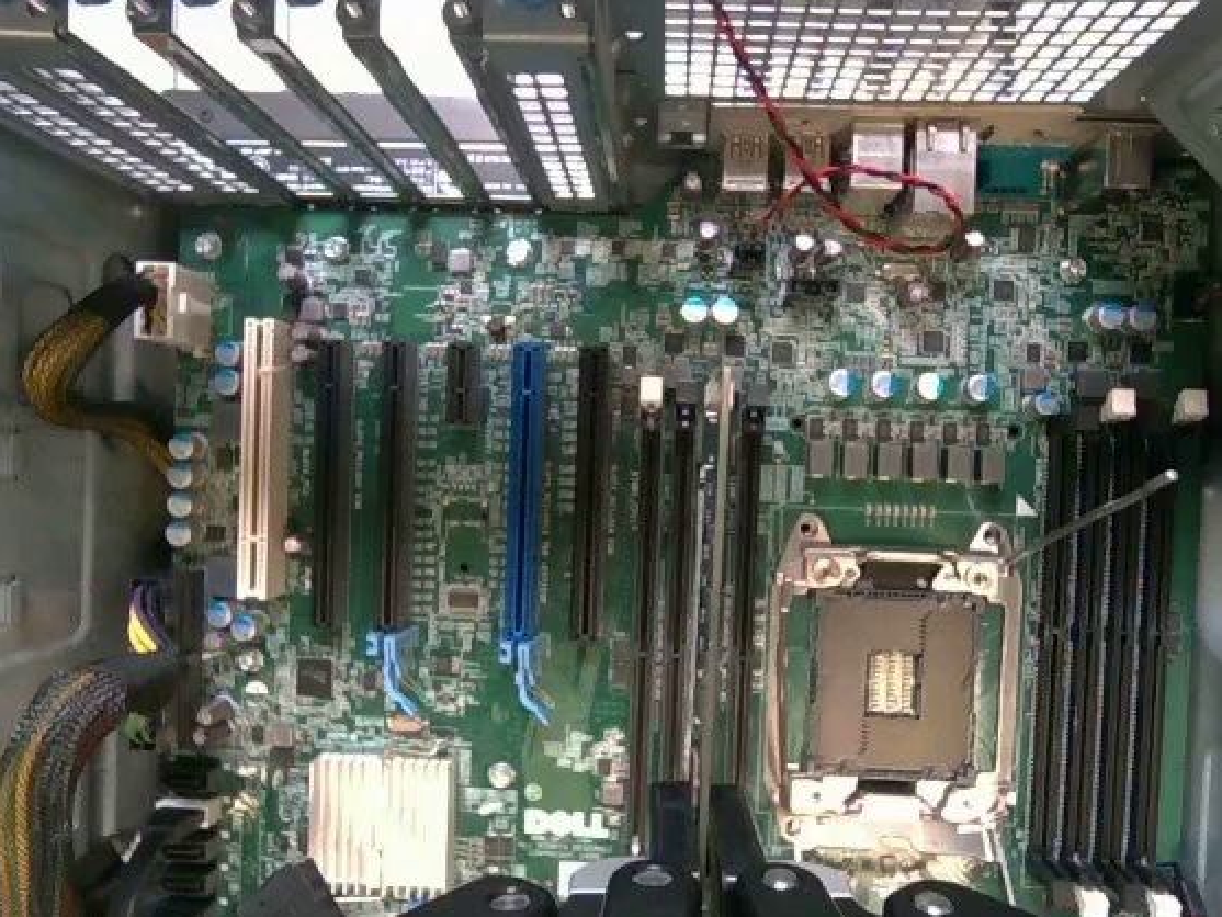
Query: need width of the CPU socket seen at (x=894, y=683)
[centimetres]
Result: 7.8
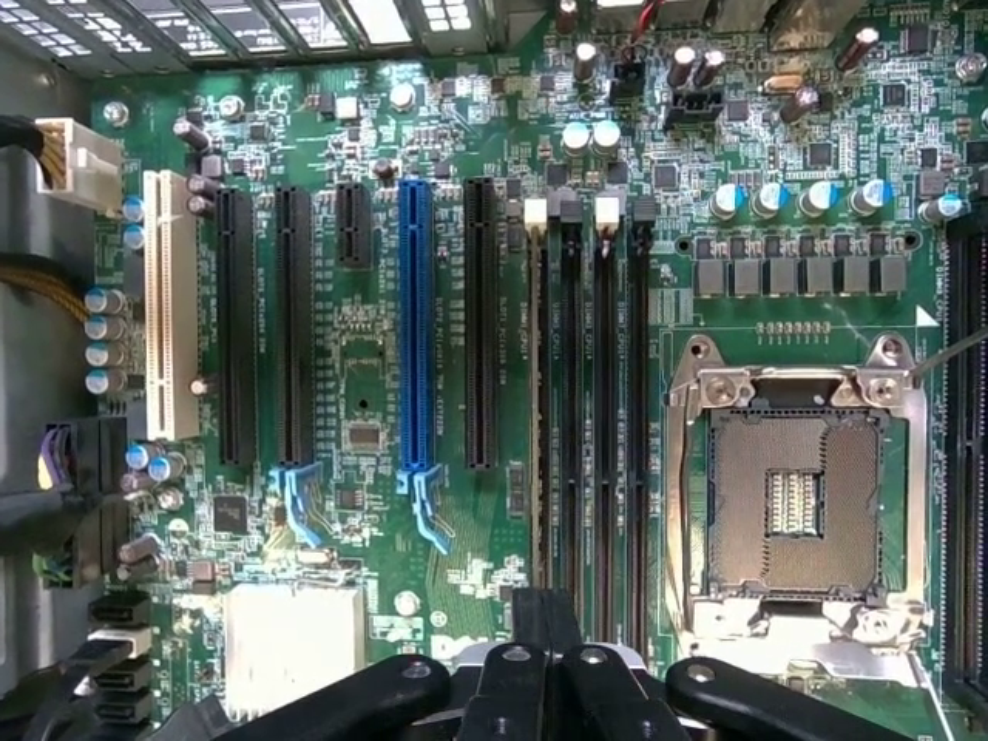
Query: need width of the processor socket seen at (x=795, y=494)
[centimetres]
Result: 7.8
